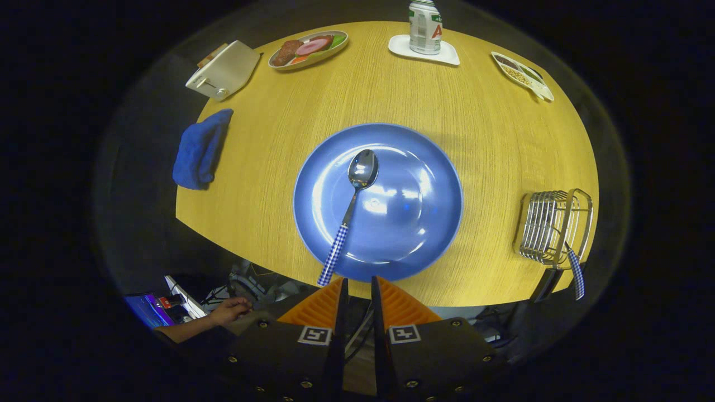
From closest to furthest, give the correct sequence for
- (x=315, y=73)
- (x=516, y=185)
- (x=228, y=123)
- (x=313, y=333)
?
1. (x=313, y=333)
2. (x=516, y=185)
3. (x=315, y=73)
4. (x=228, y=123)

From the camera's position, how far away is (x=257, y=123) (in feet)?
0.93

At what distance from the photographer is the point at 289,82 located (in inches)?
10.64

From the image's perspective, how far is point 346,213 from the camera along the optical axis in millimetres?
220

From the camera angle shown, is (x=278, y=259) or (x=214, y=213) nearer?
(x=278, y=259)

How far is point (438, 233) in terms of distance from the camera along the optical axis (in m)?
0.20

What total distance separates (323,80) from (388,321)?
0.39 meters

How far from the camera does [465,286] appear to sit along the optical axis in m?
0.20

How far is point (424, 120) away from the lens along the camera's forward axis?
214 millimetres

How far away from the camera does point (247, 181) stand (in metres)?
0.28

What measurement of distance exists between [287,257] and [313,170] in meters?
0.15

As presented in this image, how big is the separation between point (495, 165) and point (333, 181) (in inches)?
8.78

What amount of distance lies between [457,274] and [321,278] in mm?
175

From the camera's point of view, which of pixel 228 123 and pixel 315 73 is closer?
pixel 315 73

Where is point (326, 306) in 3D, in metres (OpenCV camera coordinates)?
(-0.021, 0.069, 0.096)

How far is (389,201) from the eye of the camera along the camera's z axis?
217 millimetres

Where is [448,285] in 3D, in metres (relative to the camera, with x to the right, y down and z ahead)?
(0.117, 0.118, 0.206)

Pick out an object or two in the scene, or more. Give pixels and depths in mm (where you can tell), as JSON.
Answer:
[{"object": "small snack tray", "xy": [522, 74]}, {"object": "blue cloth", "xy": [200, 149]}, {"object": "blue-checked handle", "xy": [575, 273]}, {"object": "blue plate", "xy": [413, 223], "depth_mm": 209}, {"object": "white toaster", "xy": [223, 70]}, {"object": "white coaster", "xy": [447, 56]}]
